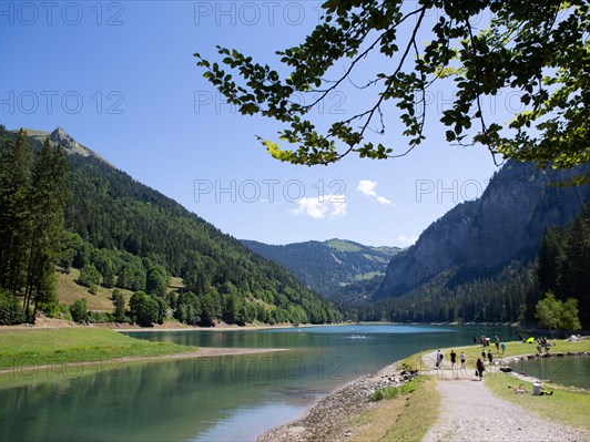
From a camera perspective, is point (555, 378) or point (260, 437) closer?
point (260, 437)

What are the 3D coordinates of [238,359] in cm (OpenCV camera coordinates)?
(-835, 2075, 6220)

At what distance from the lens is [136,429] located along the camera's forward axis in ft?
81.7

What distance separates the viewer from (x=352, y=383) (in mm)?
41116

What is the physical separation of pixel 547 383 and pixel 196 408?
26.4 meters

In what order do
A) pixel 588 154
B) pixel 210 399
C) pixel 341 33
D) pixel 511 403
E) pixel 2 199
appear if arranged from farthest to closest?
1. pixel 2 199
2. pixel 210 399
3. pixel 511 403
4. pixel 588 154
5. pixel 341 33

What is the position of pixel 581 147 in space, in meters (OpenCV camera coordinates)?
(4.36, -1.11, 6.21)

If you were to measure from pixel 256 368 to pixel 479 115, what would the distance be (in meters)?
53.0

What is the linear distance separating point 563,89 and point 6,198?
64.6m

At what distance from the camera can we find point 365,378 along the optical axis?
144ft

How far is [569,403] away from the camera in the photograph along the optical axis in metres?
21.4

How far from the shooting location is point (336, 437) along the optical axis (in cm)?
2160

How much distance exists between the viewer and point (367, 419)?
79.0ft

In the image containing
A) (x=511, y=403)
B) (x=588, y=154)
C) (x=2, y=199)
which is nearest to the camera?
(x=588, y=154)

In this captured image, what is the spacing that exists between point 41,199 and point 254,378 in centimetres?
3768

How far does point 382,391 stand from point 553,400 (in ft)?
40.1

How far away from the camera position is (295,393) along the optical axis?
37.1m

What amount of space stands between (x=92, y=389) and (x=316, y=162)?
3781cm

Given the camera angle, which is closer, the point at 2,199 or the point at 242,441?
the point at 242,441

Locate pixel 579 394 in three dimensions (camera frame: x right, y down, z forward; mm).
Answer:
(17104, 10465, 24581)

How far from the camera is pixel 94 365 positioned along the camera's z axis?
49841mm

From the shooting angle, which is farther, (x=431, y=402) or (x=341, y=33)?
(x=431, y=402)

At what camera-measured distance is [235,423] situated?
87.8 ft
